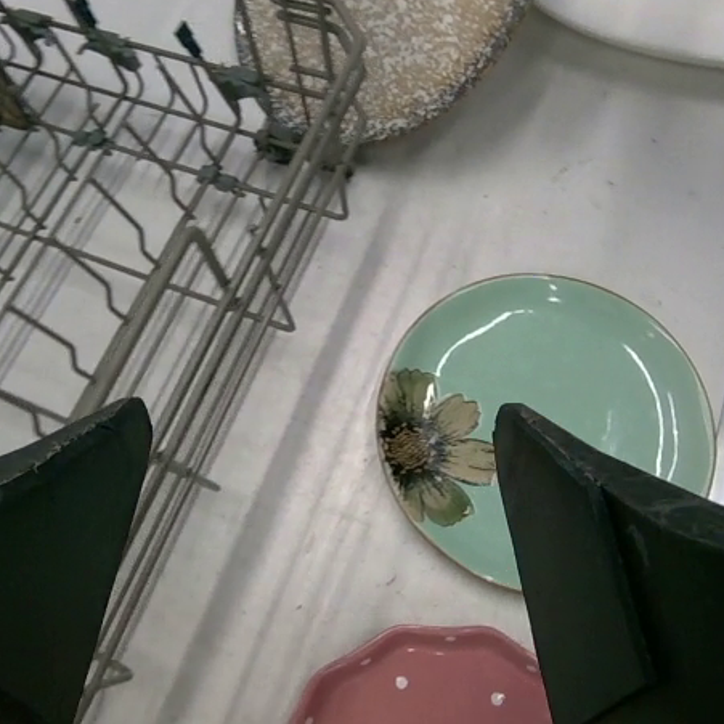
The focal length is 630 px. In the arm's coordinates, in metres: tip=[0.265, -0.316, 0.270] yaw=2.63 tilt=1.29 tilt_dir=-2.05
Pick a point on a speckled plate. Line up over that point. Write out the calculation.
Speckled plate: at (437, 16)
Spot straight below the gripper: (374, 538)
Error right in the image ≈ 0.053 m
Error up in the image ≈ 0.341 m
Image right, in the arm's axes = (cos(yaw), sin(yaw)) = (cos(2.63), sin(2.63)) = (-0.872, 0.490)
Image up, in the arm's axes = (-sin(yaw), cos(yaw)) = (-0.490, -0.872)
Move = error right * image right + error up * image up = 0.053 * (-0.872, 0.490) + 0.341 * (-0.490, -0.872) = (-0.213, -0.271) m
New position = tip + move = (0.265, -0.316) + (-0.213, -0.271) = (0.052, -0.587) m
Length of the move = sqrt((-0.213)^2 + (-0.271)^2) = 0.345 m
Lined up already (within 0.02 m)? 0.345 >= 0.02, so no
